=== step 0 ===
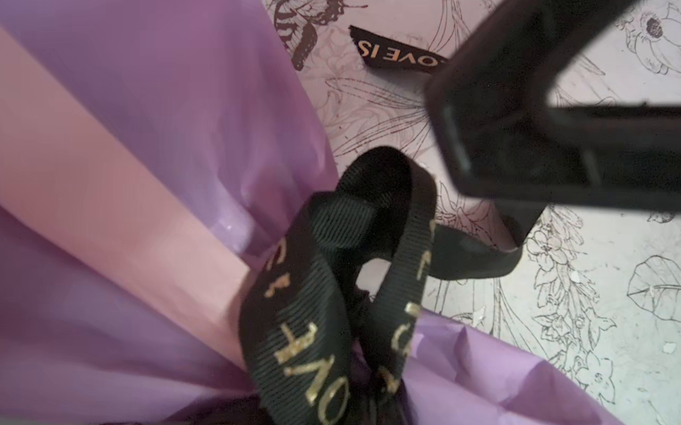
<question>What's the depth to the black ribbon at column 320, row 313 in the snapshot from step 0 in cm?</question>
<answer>7.4</answer>
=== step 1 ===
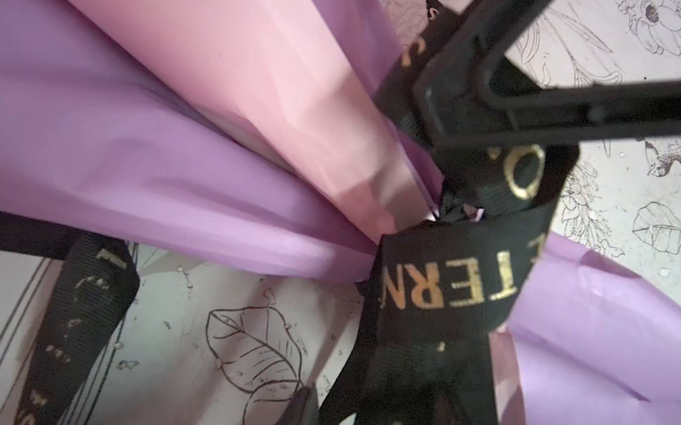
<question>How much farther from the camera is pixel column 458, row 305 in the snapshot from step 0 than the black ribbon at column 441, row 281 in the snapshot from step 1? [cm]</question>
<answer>7.5</answer>
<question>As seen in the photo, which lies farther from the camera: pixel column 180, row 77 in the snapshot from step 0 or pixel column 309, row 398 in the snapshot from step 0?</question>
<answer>pixel column 180, row 77 in the snapshot from step 0</answer>
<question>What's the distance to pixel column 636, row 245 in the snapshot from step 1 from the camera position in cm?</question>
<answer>20.3</answer>
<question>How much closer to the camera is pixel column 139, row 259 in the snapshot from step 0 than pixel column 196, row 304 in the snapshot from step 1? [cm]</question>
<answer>6.4</answer>
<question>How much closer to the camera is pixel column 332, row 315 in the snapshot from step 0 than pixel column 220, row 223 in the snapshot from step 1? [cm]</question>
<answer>3.3</answer>
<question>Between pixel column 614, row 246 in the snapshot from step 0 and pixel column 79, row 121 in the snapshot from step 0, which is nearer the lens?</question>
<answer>pixel column 79, row 121 in the snapshot from step 0</answer>
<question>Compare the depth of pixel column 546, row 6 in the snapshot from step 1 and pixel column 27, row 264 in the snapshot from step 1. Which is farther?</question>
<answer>pixel column 27, row 264 in the snapshot from step 1</answer>
